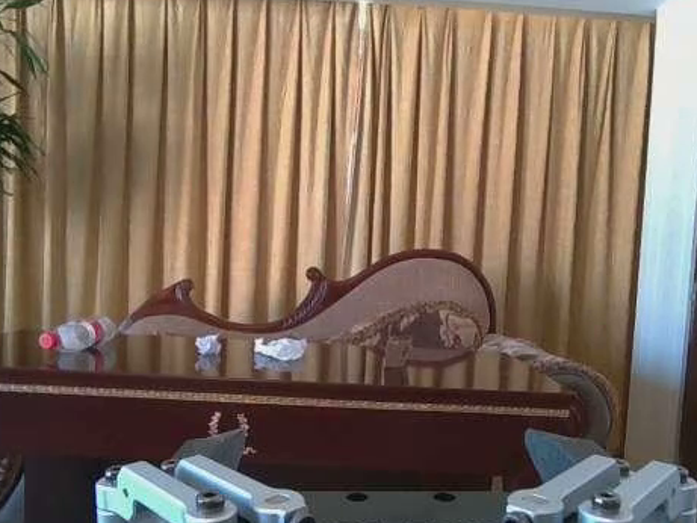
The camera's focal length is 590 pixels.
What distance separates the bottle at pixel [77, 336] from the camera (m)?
1.14 metres.
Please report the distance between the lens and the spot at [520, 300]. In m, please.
3.20 metres.
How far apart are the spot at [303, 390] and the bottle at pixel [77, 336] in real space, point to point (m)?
0.48 metres.
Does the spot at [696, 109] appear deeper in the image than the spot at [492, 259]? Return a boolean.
False
